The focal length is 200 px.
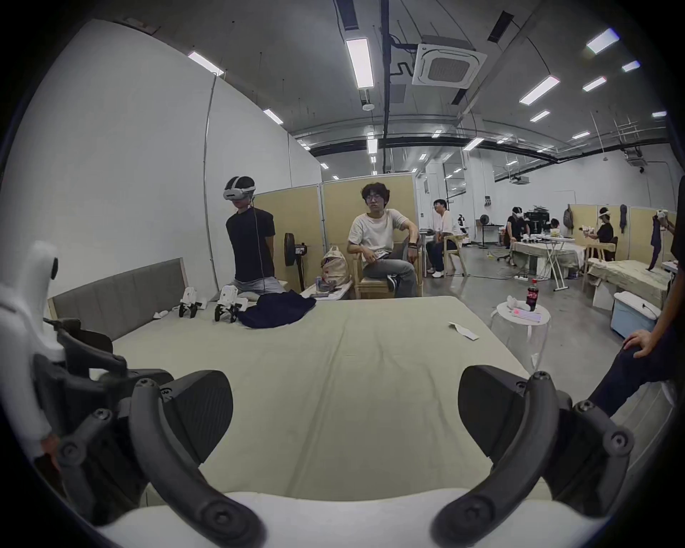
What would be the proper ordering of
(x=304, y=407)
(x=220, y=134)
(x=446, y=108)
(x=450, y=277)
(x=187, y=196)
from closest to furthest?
(x=304, y=407)
(x=187, y=196)
(x=220, y=134)
(x=450, y=277)
(x=446, y=108)

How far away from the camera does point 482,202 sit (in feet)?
20.02

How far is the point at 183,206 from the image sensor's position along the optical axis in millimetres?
1385

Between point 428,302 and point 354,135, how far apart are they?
7.13 metres

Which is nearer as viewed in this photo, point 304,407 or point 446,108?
point 304,407

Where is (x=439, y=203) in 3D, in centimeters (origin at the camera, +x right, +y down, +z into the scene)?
(161.1, -117.0, 298.9)

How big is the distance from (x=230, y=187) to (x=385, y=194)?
122.8 centimetres

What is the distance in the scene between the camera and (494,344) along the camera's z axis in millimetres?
561

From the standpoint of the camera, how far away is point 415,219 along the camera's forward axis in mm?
1849

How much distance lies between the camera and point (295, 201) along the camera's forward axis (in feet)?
6.92

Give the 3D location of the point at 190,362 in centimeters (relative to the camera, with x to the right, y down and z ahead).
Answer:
(-58.3, 34.0, 59.0)

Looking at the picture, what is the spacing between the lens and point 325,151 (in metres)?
6.13

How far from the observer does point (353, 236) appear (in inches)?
69.07

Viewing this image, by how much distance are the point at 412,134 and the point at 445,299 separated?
7.10 meters

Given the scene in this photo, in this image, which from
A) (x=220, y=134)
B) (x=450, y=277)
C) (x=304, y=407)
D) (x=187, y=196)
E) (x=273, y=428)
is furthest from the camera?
(x=450, y=277)

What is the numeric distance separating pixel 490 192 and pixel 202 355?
29.005ft

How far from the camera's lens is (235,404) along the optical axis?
0.42 meters

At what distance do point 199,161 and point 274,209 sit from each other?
1004mm

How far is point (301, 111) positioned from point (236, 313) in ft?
23.51

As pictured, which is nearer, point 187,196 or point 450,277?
point 187,196

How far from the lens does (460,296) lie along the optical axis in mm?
2235

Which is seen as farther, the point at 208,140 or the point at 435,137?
the point at 435,137

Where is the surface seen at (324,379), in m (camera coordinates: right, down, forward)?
(-0.050, 0.301, 0.531)
